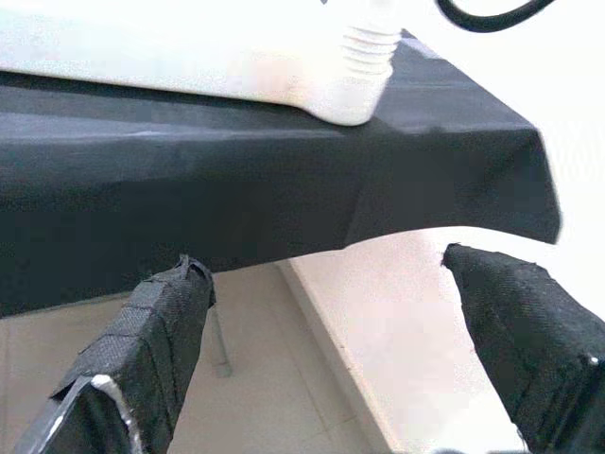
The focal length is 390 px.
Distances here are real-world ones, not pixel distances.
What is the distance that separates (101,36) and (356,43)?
0.415ft

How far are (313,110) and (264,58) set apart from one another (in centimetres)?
4.0

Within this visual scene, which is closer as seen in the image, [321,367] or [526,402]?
[526,402]

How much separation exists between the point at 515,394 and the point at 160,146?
16.9cm

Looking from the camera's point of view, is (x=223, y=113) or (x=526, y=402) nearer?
(x=526, y=402)

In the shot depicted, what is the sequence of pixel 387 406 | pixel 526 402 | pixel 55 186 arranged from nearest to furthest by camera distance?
pixel 526 402, pixel 55 186, pixel 387 406

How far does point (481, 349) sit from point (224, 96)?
0.190 m

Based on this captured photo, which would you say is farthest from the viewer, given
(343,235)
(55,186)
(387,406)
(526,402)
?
(387,406)

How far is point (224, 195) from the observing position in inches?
8.01

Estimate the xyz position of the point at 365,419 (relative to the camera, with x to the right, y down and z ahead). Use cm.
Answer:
(11.3, 37.9, 74.9)

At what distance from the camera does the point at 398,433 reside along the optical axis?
685 mm

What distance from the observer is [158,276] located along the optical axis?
0.089 meters

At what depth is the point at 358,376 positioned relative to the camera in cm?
75.1

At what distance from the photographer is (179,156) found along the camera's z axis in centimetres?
18.4

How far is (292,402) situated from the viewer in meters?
0.812

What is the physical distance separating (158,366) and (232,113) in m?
0.169

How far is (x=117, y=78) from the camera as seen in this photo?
0.656 ft

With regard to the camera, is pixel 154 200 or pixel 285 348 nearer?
pixel 154 200

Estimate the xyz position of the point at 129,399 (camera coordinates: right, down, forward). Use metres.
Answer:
(-0.029, 0.028, 0.062)

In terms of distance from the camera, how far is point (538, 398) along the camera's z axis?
68mm

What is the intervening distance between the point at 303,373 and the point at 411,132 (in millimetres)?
729

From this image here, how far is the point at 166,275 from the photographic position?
0.090 meters

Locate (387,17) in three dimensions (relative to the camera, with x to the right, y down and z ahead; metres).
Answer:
(0.039, -0.104, 0.190)
